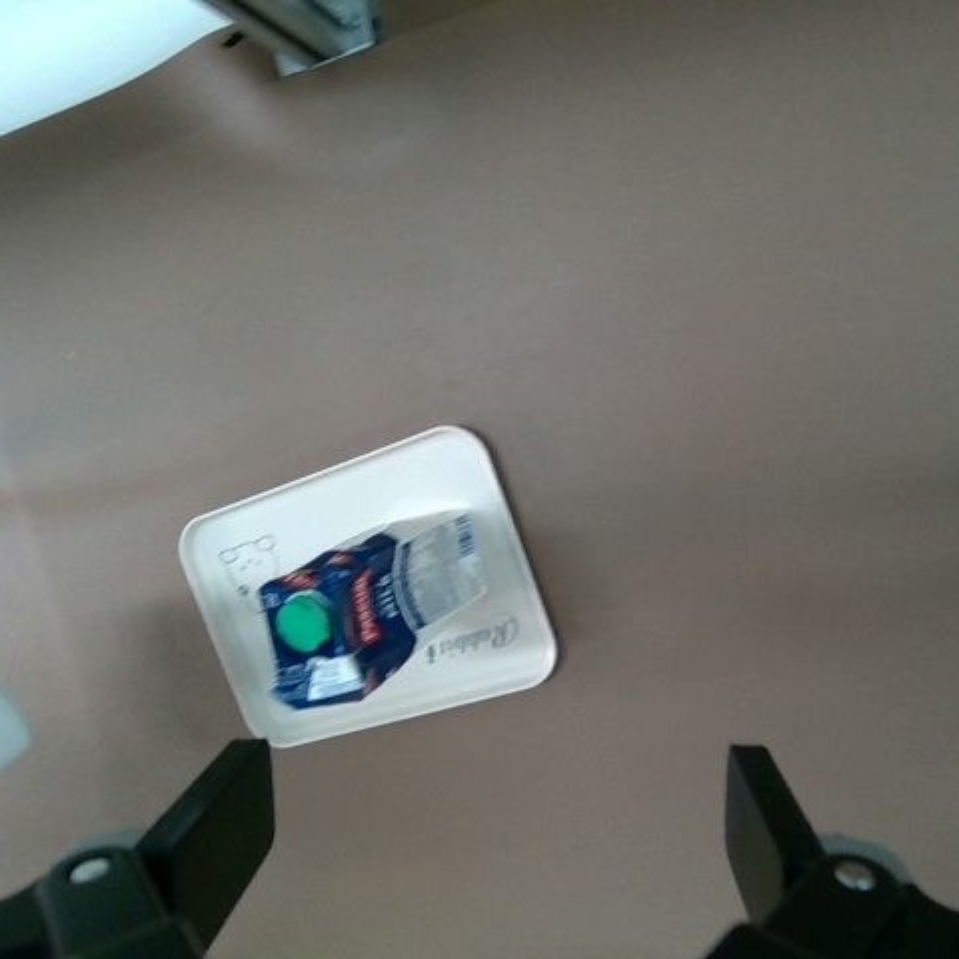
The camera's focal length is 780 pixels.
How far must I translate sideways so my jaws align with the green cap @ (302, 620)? 13 cm left
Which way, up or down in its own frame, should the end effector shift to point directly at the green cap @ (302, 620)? down
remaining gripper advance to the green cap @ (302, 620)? 27 cm
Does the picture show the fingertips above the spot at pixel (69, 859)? yes
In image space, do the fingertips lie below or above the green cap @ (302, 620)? below
